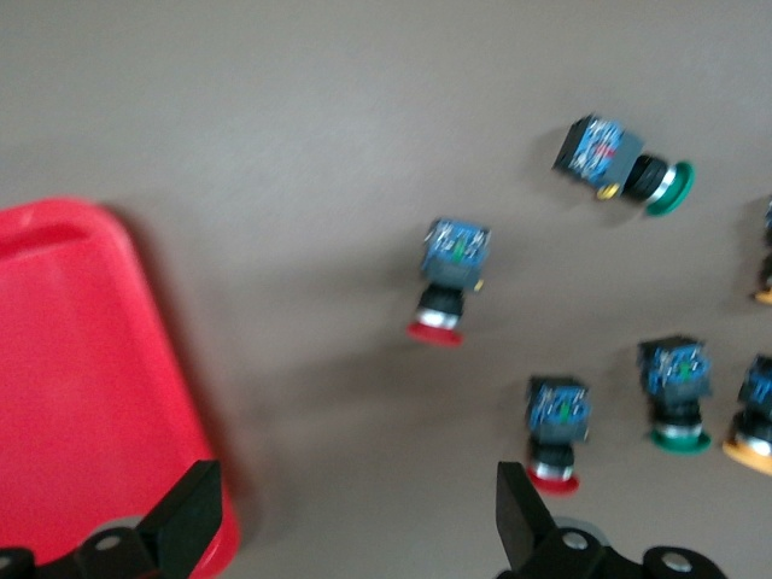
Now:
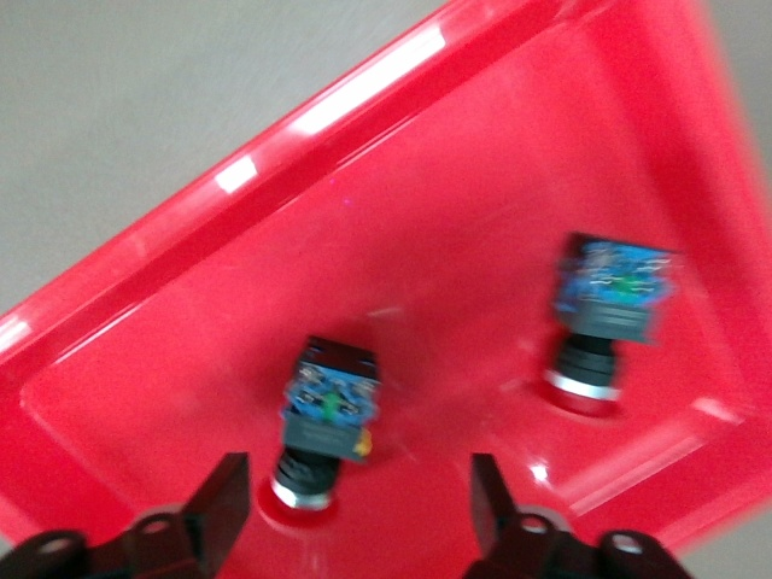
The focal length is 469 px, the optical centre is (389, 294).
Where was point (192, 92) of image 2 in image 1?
out of view
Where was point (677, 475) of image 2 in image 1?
hidden
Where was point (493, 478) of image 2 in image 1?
on the gripper
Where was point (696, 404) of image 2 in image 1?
hidden
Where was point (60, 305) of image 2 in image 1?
out of view
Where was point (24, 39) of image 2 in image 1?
out of view
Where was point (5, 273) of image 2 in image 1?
out of view
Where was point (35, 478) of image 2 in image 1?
out of view
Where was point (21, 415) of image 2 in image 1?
out of view
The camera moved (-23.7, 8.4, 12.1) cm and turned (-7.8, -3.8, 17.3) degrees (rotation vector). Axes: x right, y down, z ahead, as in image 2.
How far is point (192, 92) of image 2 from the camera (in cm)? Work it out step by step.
In image 1: out of view, so can't triangulate
Depth ≈ 17.9 cm
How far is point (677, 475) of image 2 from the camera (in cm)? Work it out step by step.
In image 1: hidden, so can't triangulate
Depth ≈ 23.6 cm
